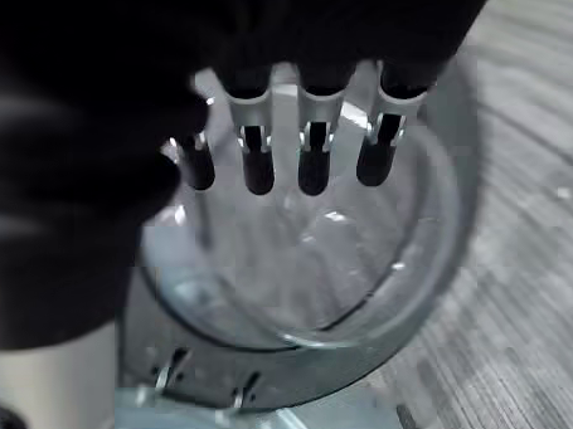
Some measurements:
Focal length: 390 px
Taking depth into account, pixel 323,76 and pixel 382,11 are 2.1 inches apart.
Taking depth into account, pixel 275,29 and pixel 426,6 are 1.0 inches apart.
Taking depth into account, pixel 406,25 and pixel 151,211 are 2.2 inches apart.
As far as I can tell, pixel 382,11 is 2.8 inches from the camera.
The camera depth at pixel 126,227 is 2.6 inches.
